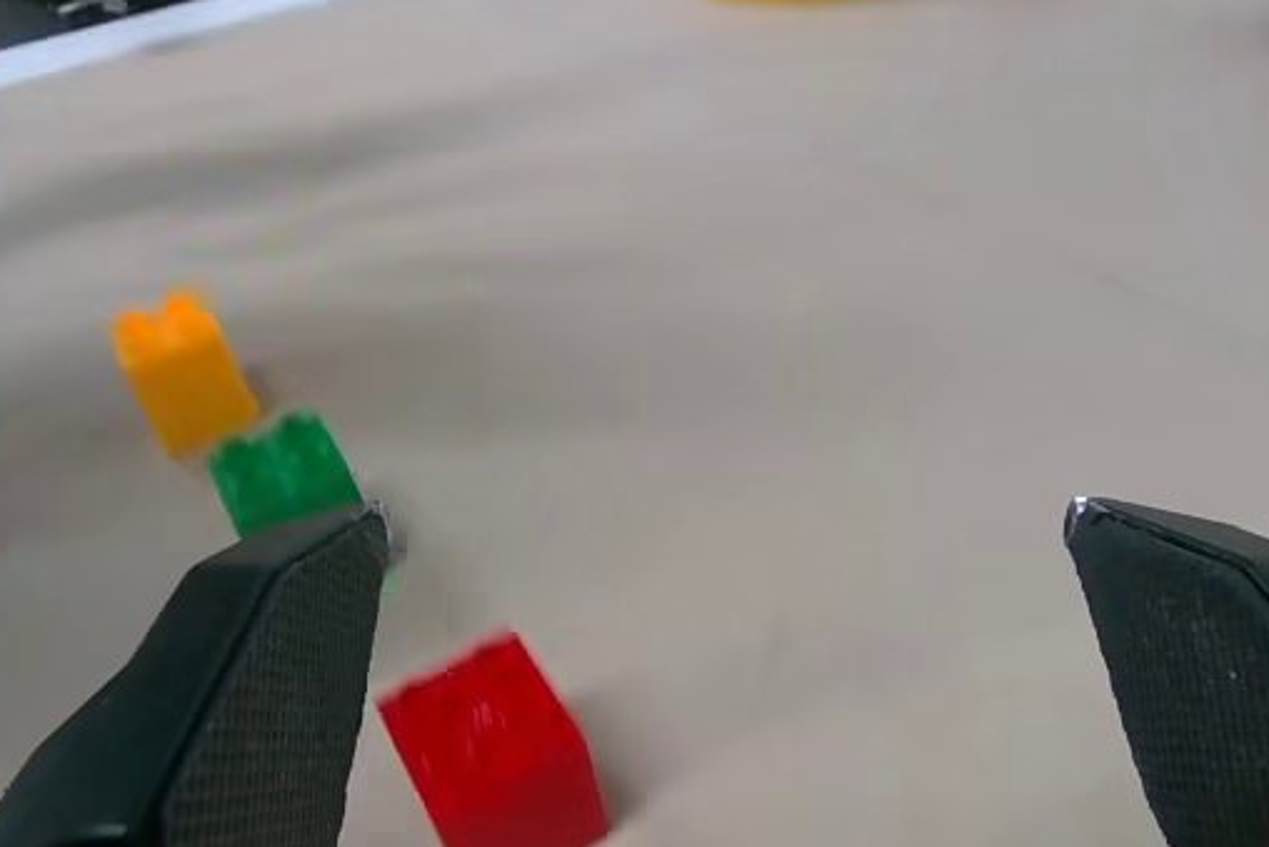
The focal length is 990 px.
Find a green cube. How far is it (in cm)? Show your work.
Position in the image: (283, 475)
Opposite edges: (222, 502), (339, 451)
Apparent size = √((339 - 222)² + (502 - 451)²) = 128 px
Actual size ≈ 3.1 cm
Distance from the camera = focal length · actual size / apparent size = 990 · 3.1 / 128 = 24.0 cm
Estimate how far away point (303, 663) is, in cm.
7.7
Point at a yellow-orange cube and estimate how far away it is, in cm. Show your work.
Position in the image: (173, 351)
Opposite edges: (137, 393), (229, 348)
Apparent size = √((229 - 137)² + (393 - 348)²) = 102 px
Actual size ≈ 3.0 cm
Distance from the camera = focal length · actual size / apparent size = 990 · 3.0 / 102 = 29.1 cm
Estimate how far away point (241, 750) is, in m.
0.07
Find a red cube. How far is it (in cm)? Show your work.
Position in the image: (493, 750)
Opposite edges: (425, 809), (578, 724)
Apparent size = √((578 - 425)² + (809 - 724)²) = 175 px
Actual size ≈ 2.9 cm
Distance from the camera = focal length · actual size / apparent size = 990 · 2.9 / 175 = 16.4 cm
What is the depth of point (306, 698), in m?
0.08
